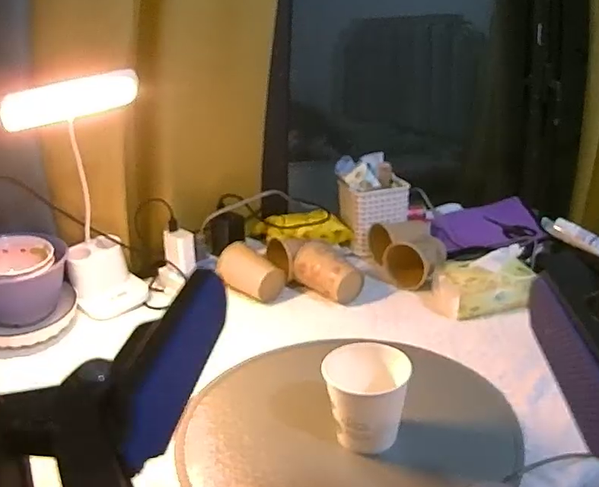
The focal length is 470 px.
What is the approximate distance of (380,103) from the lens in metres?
0.971

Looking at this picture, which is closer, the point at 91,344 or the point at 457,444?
the point at 457,444

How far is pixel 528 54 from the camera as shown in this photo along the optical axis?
1123mm

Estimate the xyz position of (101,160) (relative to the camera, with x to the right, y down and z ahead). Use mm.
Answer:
(-272, -101, 585)

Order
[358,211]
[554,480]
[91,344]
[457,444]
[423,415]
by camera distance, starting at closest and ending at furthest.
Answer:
[554,480]
[457,444]
[423,415]
[91,344]
[358,211]

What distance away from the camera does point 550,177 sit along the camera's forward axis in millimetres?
1195

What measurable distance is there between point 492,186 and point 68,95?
124.1 centimetres

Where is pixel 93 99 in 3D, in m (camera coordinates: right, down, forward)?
(-0.222, -0.140, 0.440)

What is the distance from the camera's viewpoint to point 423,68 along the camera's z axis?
1.029 metres

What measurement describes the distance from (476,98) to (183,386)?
1.286 metres

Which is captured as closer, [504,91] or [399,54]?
[399,54]

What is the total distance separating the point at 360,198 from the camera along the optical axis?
2.426 ft

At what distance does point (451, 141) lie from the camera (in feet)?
3.874

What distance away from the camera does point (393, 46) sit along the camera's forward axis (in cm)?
94.5

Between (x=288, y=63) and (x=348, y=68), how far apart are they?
0.615 feet

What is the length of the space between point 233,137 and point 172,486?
502mm

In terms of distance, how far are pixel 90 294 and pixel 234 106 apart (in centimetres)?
34.5

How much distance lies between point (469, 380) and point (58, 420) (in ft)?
1.488

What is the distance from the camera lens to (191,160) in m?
0.671

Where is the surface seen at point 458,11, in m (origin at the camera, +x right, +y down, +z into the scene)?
(0.407, -0.600, 1.048)

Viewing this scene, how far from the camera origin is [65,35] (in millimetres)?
485

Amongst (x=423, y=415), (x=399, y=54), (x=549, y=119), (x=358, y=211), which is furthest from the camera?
(x=549, y=119)

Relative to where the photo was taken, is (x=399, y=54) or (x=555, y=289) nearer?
(x=555, y=289)
